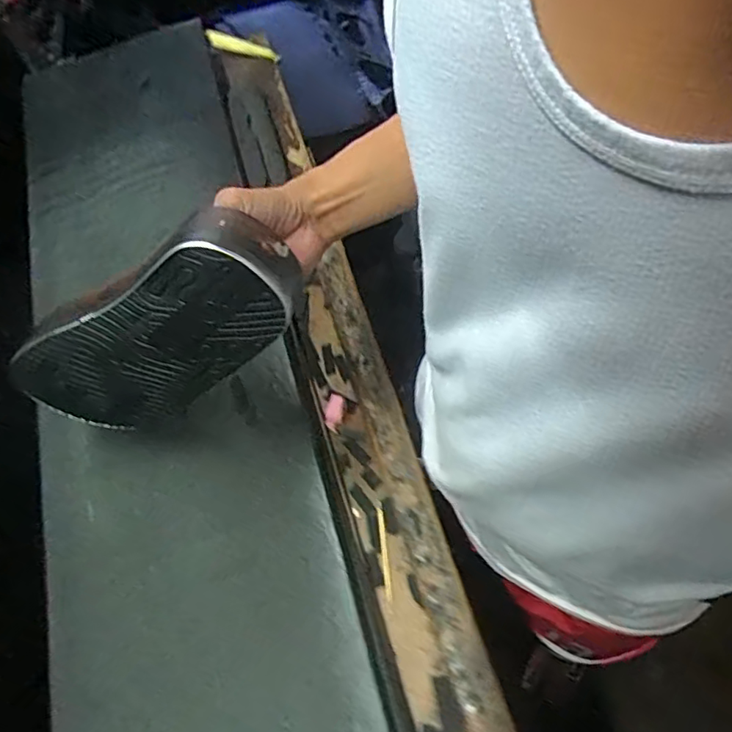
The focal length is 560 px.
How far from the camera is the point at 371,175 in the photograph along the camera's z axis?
473 millimetres

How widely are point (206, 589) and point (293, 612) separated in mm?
81

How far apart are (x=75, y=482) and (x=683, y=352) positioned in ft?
1.703

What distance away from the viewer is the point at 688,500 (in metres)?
0.243

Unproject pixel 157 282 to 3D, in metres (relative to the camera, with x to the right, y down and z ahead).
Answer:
(-0.129, -0.051, 0.366)

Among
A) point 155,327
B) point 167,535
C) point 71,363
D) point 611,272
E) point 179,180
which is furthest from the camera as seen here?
point 179,180

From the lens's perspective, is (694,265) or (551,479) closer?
(694,265)

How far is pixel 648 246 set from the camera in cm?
18.9

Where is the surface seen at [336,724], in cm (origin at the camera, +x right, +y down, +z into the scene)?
(-2.2, 27.2, 40.8)

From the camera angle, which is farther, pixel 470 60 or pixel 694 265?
pixel 470 60

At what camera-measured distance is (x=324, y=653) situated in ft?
1.436

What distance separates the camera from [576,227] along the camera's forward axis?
212mm

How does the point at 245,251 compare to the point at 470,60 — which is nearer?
the point at 470,60

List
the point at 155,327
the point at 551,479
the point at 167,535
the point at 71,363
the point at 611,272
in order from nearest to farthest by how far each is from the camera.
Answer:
the point at 611,272, the point at 551,479, the point at 155,327, the point at 71,363, the point at 167,535

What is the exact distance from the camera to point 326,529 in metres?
0.485

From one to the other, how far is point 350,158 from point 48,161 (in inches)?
17.98

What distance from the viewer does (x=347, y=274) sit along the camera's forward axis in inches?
25.06

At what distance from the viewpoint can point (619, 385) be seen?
23.1 cm

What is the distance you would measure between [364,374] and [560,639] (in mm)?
440

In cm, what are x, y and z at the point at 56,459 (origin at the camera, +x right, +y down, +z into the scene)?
(-29.0, 9.0, 54.5)

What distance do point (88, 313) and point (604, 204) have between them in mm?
343

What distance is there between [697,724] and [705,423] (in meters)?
1.220

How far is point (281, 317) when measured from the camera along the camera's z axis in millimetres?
373
